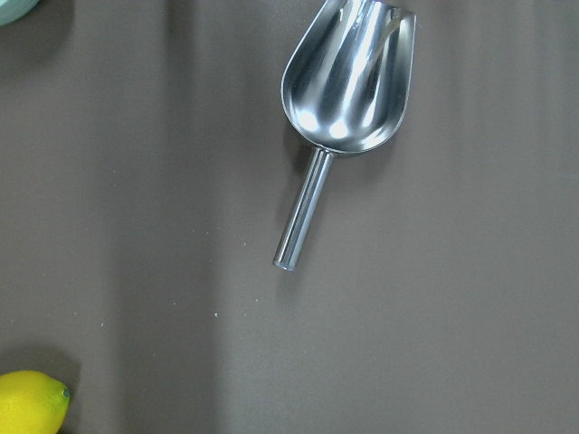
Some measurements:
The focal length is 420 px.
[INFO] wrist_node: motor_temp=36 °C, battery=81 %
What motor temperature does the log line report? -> 36 °C
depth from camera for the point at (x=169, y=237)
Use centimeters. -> 36.4 cm.
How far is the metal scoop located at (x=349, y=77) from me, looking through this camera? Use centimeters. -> 34.3 cm.
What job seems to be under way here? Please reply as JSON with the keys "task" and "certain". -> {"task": "possibly handling the metal scoop on the grey surface, but no action is clearly visible", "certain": false}
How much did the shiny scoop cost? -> Can't tell from the photo
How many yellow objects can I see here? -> One
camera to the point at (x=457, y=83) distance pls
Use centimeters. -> 36.8 cm.
